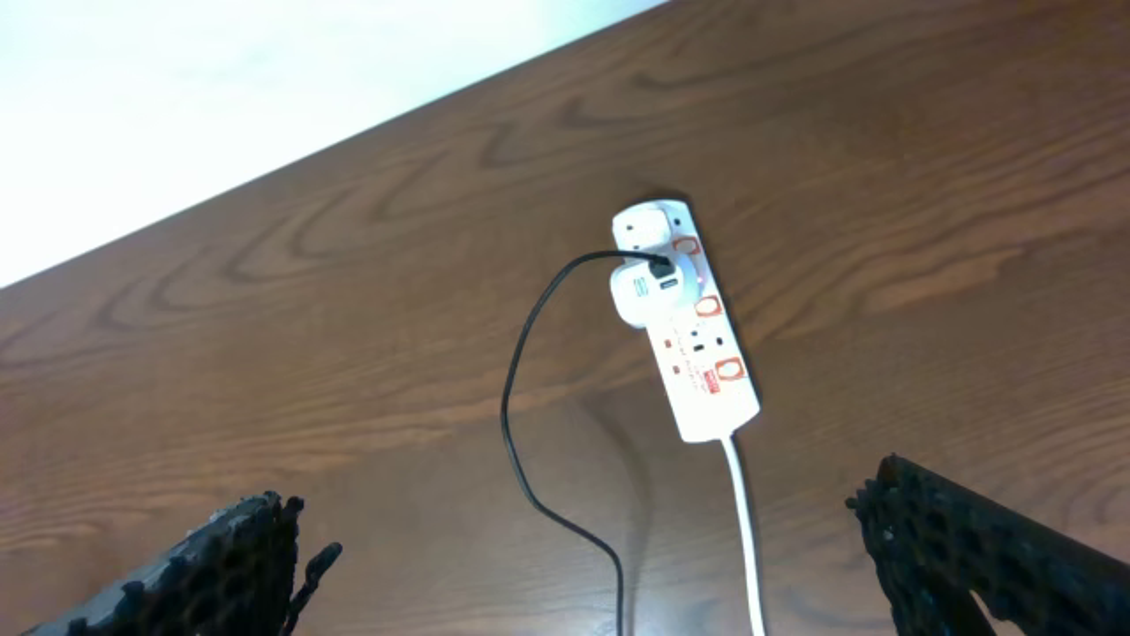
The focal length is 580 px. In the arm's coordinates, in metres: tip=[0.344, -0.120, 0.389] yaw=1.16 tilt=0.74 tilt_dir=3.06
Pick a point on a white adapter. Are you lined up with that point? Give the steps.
White adapter: at (673, 306)
Spot straight below the gripper: (696, 482)
Gap right in the image ≈ -0.009 m
Gap up in the image ≈ 0.135 m
Image right, in the arm's axes = (cos(yaw), sin(yaw)) = (cos(1.16), sin(1.16)) = (0.399, 0.917)
Image up, in the arm's axes = (-sin(yaw), cos(yaw)) = (-0.917, 0.399)
Move = gap right × image right + gap up × image up = -0.009 × (0.399, 0.917) + 0.135 × (-0.917, 0.399) = (-0.127, 0.046) m
New position = tip + move = (0.344, -0.120) + (-0.127, 0.046) = (0.217, -0.074) m
Distance to move = √((-0.127)² + 0.046²) = 0.135 m
Lined up (within 0.02 m)? 0.135 ≥ 0.02, so no
